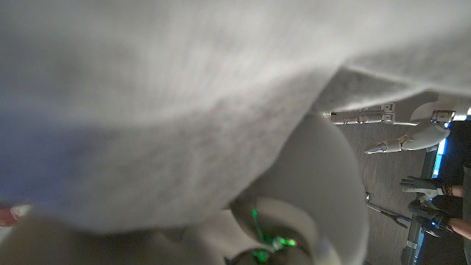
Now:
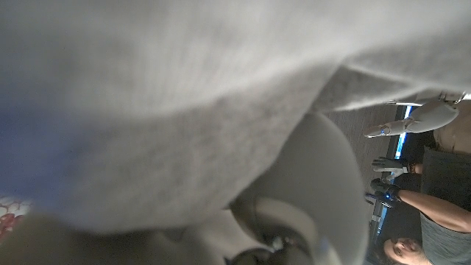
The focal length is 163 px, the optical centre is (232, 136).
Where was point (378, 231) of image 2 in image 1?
[415, 260]
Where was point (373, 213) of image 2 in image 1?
[408, 239]
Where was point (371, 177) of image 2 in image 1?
[404, 198]
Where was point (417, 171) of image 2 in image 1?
[457, 194]
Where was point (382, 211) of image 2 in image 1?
[418, 237]
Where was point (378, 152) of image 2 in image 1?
[411, 170]
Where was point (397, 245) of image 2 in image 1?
out of view
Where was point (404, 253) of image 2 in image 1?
out of view
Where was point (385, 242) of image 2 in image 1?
out of view
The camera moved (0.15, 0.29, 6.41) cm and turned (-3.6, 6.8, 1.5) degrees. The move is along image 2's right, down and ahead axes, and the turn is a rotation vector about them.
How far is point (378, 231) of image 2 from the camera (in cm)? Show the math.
Match in image 1: (415, 260)
Lens distortion: small, but non-square pixels can throw off triangulation
Estimated depth ≈ 158.7 cm
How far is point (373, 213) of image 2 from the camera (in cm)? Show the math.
Match in image 1: (408, 239)
Lens distortion: small, but non-square pixels can throw off triangulation
Estimated depth ≈ 162.9 cm
